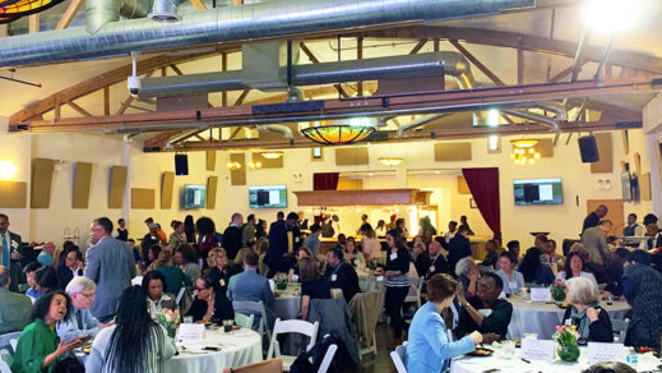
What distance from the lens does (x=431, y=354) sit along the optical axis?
12.8 ft

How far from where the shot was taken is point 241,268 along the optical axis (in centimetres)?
775

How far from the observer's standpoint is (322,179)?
57.7 ft

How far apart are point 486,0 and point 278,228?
6188 millimetres

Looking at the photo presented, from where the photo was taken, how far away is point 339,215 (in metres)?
18.1

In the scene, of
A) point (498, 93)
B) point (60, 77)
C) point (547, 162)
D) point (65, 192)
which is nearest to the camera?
point (498, 93)

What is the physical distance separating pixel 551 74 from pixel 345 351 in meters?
7.07

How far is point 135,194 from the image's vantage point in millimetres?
14818

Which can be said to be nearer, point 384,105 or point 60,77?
point 384,105

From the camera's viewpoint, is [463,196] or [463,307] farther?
[463,196]

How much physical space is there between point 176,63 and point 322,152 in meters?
7.20

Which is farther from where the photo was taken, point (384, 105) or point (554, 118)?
point (554, 118)

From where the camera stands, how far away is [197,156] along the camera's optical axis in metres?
17.1

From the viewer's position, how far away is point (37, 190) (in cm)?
1178

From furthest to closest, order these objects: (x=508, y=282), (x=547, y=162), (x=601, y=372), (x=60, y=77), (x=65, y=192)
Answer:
(x=547, y=162)
(x=65, y=192)
(x=60, y=77)
(x=508, y=282)
(x=601, y=372)

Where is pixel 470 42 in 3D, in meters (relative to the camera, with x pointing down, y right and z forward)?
(-2.13, 2.06, 9.37)

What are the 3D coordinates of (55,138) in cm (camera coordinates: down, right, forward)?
(-96, -554, 1235)

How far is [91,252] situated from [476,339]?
132 inches

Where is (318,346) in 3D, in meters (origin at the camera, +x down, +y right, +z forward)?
(1.07, -0.09, 4.26)

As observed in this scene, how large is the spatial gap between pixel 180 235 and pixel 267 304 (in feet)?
19.8

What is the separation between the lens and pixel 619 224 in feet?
50.1

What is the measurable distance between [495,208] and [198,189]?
7868 mm

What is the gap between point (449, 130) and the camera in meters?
12.7
